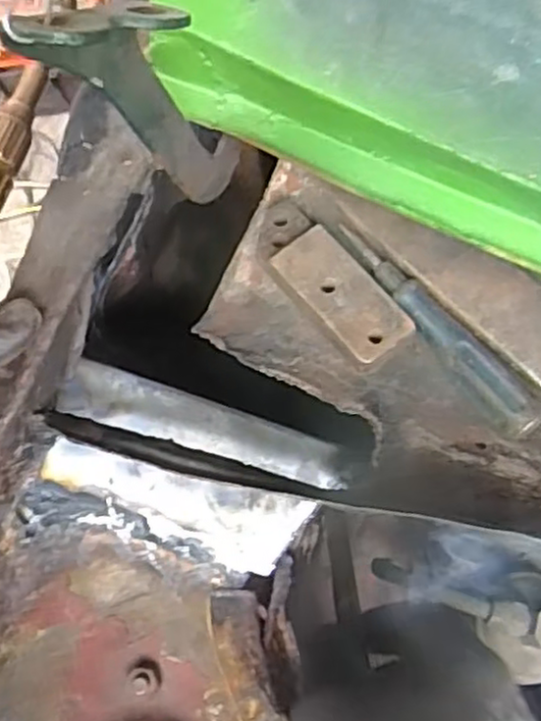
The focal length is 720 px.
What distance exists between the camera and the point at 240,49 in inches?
12.31

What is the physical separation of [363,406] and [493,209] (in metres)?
0.13

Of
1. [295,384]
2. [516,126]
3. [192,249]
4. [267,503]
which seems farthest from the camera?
[192,249]

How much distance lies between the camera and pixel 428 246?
41.2 cm

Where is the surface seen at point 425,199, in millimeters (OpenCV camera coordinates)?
(66, -68, 306)

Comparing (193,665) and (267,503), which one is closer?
(193,665)

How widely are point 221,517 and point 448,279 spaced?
0.18 metres

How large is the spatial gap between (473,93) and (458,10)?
0.04 m

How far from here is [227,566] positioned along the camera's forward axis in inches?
13.69

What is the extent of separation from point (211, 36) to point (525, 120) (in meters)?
0.14

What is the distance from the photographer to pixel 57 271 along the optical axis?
0.34 m

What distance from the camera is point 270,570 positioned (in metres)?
0.35

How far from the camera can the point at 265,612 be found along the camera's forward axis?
0.35 metres

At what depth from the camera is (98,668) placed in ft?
1.05

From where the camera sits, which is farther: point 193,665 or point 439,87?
point 193,665

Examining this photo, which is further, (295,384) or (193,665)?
(295,384)

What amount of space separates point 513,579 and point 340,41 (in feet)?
1.01

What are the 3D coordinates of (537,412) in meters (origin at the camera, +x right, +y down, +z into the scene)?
(0.138, 0.027, 0.368)

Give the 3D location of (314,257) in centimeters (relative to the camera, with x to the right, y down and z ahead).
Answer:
(2.5, -5.9, 41.3)

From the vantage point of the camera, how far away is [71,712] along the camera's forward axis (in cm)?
31.3

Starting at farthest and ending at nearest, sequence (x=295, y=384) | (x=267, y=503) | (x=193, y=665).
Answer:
(x=295, y=384) > (x=267, y=503) > (x=193, y=665)

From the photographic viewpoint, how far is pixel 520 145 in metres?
0.28

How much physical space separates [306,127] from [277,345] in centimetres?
13.3
